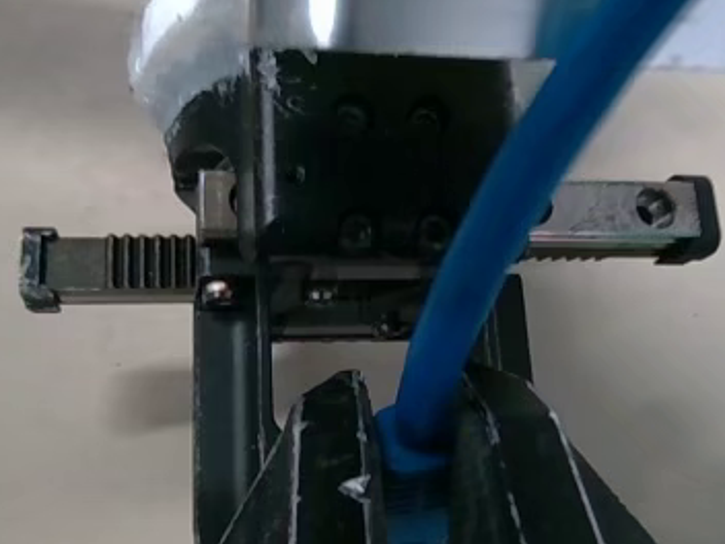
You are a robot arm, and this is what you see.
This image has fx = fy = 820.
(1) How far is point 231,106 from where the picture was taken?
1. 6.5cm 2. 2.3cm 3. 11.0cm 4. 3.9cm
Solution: 3. 11.0cm
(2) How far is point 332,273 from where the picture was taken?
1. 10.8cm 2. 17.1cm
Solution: 1. 10.8cm
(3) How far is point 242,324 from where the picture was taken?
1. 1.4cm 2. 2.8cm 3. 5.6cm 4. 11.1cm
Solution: 4. 11.1cm
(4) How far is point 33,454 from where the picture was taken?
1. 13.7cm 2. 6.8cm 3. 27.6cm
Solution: 1. 13.7cm
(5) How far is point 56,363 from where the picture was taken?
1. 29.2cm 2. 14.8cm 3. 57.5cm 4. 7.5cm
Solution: 2. 14.8cm
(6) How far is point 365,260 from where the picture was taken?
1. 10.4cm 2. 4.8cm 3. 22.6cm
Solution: 1. 10.4cm
